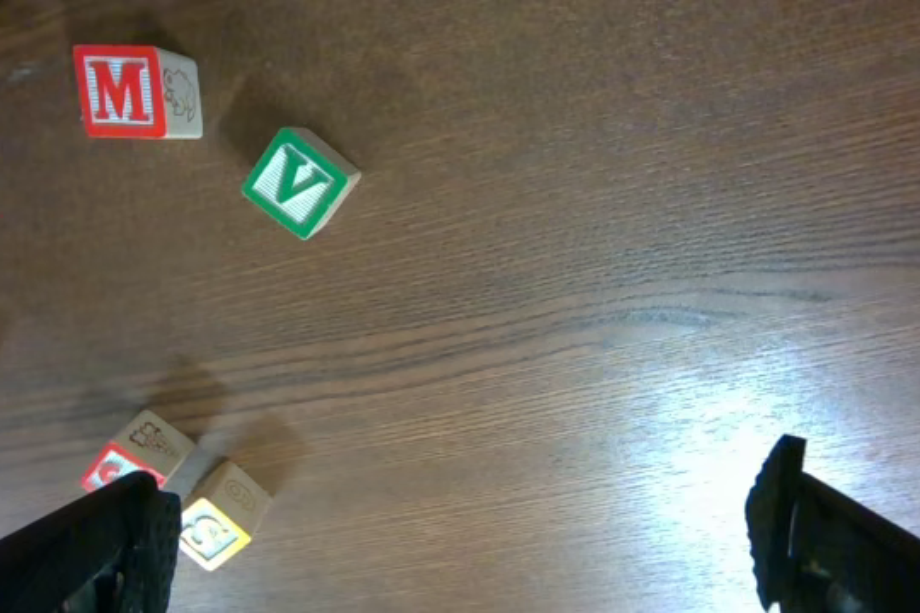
Judging by the image, which way, down or up, should the wooden cube at pixel (229, 501) go to reach the block at pixel (300, 181)? -> up
Is a finger opening of 20 mm wide enough for the block at pixel (300, 181)? True or false? -> false
